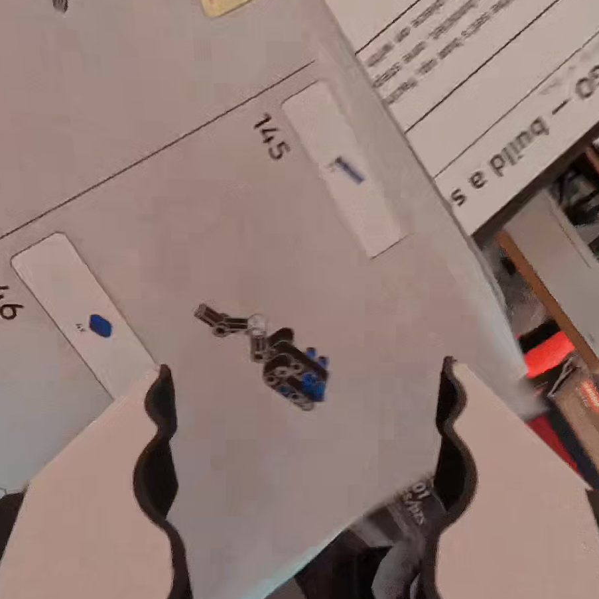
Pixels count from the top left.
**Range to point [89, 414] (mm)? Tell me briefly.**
Roughly 162 millimeters from the viewpoint.

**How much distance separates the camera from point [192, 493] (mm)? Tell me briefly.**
It's roughly 169 millimeters from the lens.

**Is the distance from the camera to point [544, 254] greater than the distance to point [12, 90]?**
yep

